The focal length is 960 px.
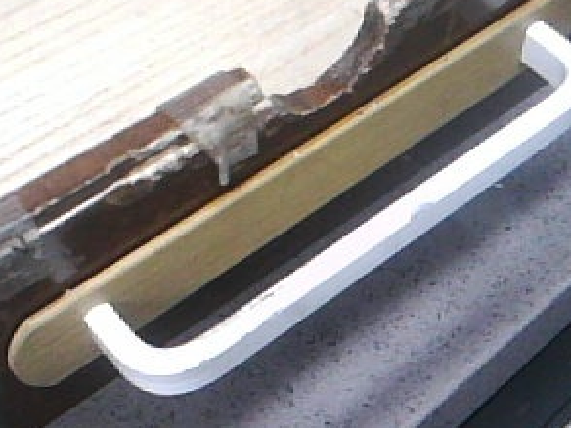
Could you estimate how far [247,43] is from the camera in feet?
1.120

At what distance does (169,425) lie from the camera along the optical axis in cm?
38.6

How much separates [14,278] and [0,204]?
1.7 centimetres

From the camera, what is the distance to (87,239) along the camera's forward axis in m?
0.227

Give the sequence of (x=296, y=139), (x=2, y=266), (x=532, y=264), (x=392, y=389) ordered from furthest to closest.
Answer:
(x=532, y=264) → (x=392, y=389) → (x=296, y=139) → (x=2, y=266)

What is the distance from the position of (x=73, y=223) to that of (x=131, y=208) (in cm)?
1.5

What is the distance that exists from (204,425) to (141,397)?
0.030 meters

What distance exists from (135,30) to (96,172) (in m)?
0.139

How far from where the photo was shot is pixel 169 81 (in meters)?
0.332

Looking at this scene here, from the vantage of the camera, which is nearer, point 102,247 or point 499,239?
point 102,247

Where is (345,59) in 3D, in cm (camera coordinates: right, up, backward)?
(1.6, 4.2, -25.9)

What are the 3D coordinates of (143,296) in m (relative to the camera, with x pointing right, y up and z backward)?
(-0.036, -0.021, -0.248)

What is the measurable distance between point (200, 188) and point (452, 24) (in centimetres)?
8.7

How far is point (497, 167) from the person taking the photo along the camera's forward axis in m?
0.268

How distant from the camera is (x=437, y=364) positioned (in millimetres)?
390

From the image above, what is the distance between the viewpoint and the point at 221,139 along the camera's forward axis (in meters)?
0.234

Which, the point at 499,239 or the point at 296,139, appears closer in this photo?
the point at 296,139

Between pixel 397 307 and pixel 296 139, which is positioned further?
pixel 397 307

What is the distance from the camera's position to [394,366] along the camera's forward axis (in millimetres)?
391

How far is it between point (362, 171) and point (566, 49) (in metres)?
0.072

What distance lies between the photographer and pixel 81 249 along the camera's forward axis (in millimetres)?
228

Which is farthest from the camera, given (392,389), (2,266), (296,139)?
(392,389)

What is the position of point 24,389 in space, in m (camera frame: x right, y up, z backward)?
(-0.066, -0.045, -0.246)
